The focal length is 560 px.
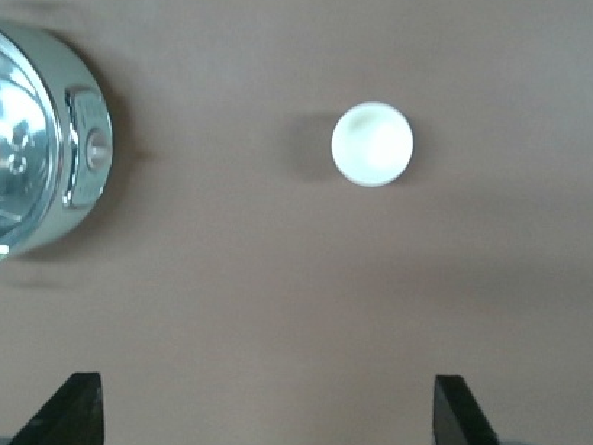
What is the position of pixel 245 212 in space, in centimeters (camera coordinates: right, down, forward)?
(-5.7, -1.2, 63.9)

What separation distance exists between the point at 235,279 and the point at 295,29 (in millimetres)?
287

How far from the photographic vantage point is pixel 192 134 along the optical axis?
0.625m

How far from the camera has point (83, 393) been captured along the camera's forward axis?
140mm

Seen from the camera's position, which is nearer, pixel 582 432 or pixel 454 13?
pixel 454 13

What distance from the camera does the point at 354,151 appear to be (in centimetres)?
55.3

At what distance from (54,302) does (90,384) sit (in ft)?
1.885

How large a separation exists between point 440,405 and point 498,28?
1.771 ft

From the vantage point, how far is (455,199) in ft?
2.044

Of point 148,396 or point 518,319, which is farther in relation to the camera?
point 148,396

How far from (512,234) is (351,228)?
0.180 metres

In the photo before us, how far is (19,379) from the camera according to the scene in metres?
0.692

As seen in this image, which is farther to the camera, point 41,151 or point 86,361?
point 86,361

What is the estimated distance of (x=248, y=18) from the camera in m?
0.598

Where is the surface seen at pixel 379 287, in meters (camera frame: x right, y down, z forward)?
(0.095, 0.074, 0.647)

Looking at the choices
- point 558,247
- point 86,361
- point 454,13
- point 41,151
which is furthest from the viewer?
point 86,361

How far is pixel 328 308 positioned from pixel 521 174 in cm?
26.3

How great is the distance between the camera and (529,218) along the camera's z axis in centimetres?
62.2

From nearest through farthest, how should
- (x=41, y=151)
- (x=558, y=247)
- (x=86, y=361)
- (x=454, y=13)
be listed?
(x=41, y=151), (x=454, y=13), (x=558, y=247), (x=86, y=361)

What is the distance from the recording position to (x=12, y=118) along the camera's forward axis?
55.7 cm

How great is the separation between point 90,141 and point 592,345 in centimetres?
59.2

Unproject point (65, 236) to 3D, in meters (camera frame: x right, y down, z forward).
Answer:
(-0.267, 0.016, 0.655)

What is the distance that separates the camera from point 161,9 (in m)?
0.601
